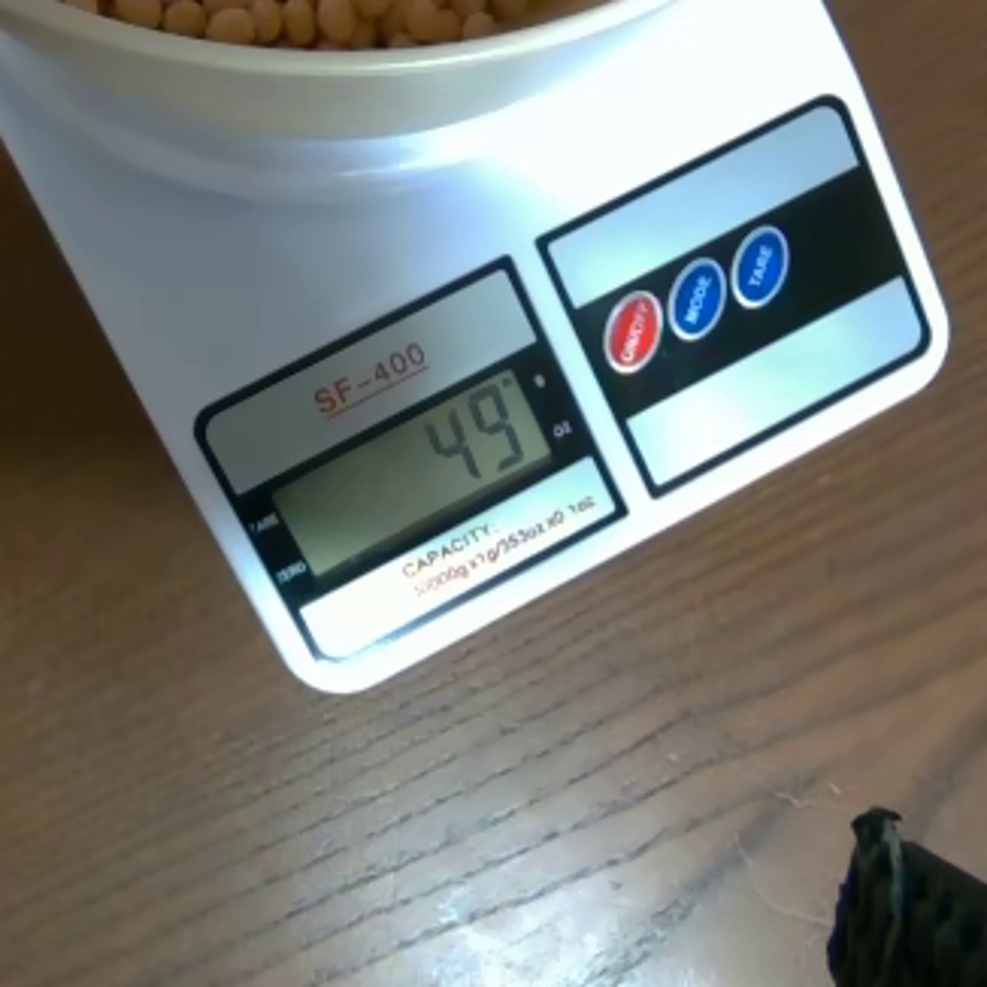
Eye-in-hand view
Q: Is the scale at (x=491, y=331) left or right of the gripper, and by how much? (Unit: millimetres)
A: Around 17 mm to the right.
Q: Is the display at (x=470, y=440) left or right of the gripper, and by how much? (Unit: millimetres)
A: Around 13 mm to the right.
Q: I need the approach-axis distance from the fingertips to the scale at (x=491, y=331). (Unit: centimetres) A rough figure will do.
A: The scale at (x=491, y=331): 11 cm.
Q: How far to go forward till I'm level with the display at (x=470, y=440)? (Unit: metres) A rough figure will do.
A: Roughly 0.11 m ahead of the tips.
